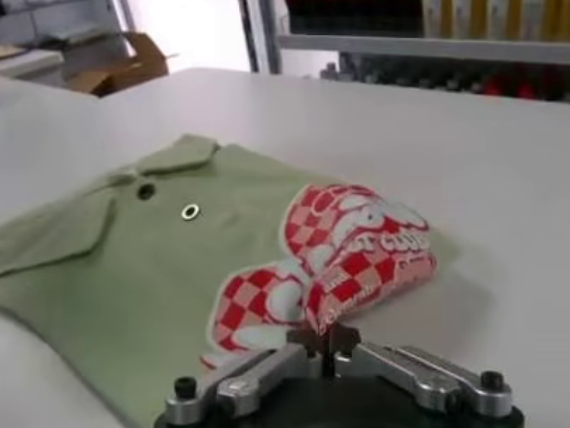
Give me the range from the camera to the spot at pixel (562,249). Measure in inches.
Approx. 11.2in
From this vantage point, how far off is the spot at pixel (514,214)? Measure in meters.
Approx. 0.327m
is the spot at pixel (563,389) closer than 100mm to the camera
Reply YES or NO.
NO
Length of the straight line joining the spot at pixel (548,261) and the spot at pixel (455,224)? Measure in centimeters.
Approx. 6.9cm
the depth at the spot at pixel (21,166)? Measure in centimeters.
Approx. 57.3cm
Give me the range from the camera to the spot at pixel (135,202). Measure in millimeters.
Approx. 413mm
